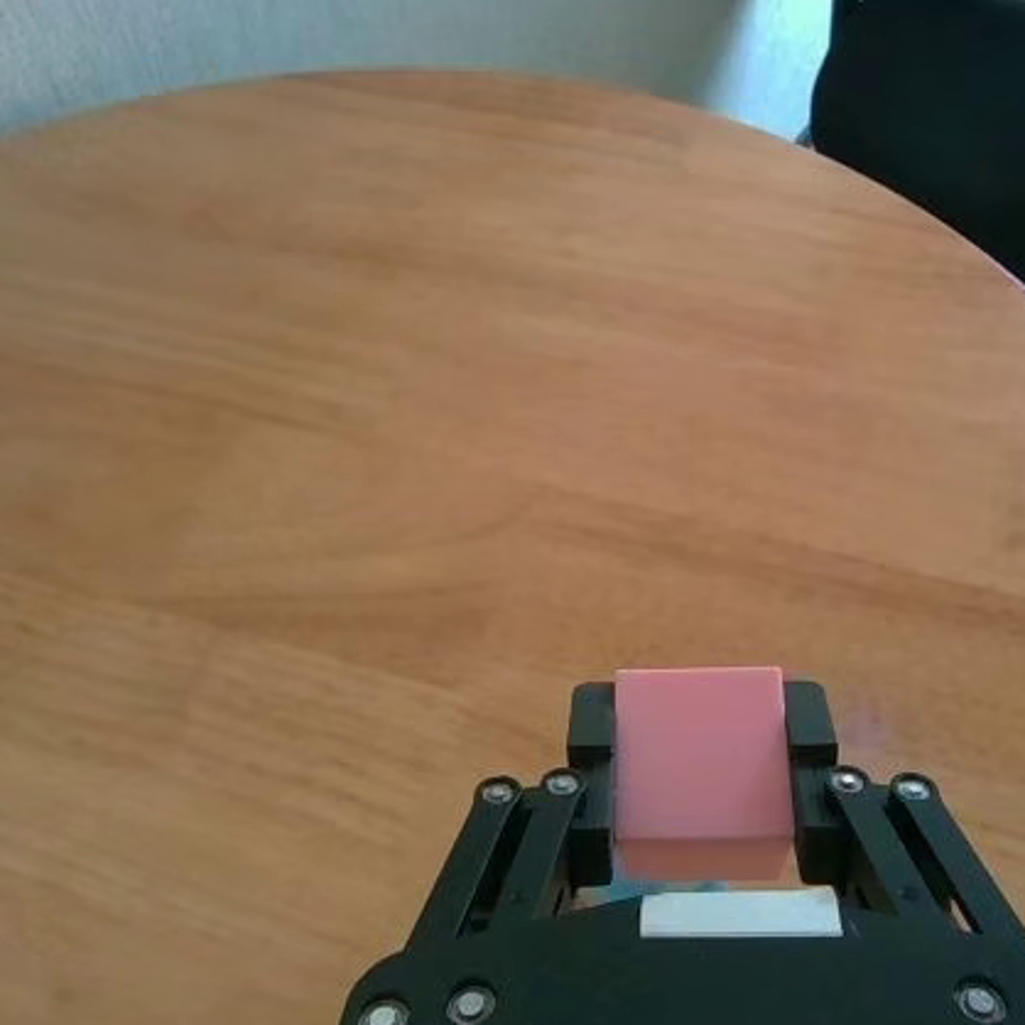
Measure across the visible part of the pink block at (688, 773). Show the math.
Actual span ≈ 2.9 cm
Edge pixels: (616, 773), (788, 773)
Span in the image = 788 − 616 = 172 px
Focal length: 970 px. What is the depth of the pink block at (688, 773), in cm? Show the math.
Depth = focal length × actual span ÷ span in the image = 970 × 2.9 ÷ 172 = 16.4 cm
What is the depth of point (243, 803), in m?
0.254
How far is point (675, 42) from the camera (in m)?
1.091
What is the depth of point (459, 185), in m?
0.415
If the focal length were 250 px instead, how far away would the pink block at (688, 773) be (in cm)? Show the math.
Depth = focal length × actual span ÷ span in the image = 250 × 2.9 ÷ 172 = 4.2 cm
